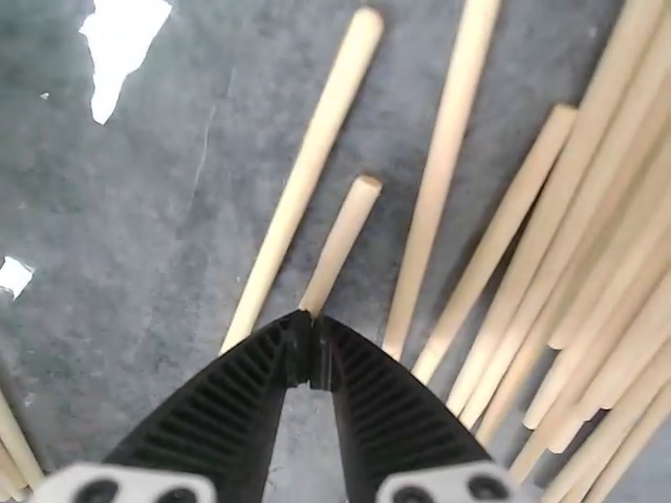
Prompt: Find which of the single chopstick at (341, 244) and point (636, 58) lies farther from the camera.
Options: the single chopstick at (341, 244) | point (636, 58)
Response: the single chopstick at (341, 244)

Prompt: How far are point (142, 287) and the single chopstick at (341, 244) from each other?
Options: 0.02 m | 0.04 m | 0.05 m
Response: 0.05 m

Prompt: Distance of point (225, 432) relative to point (636, 58)?
Options: 0.04 m | 0.06 m | 0.10 m | 0.16 m
Response: 0.10 m

Prompt: I'd like to know which is nearer the camera: point (142, 287) or point (180, 128).
Options: point (142, 287) | point (180, 128)
Response: point (180, 128)

Prompt: Need the camera-distance difference: point (483, 419) minus point (225, 432).
Options: 0.13 m | 0.06 m | 0.09 m | 0.20 m
Response: 0.06 m

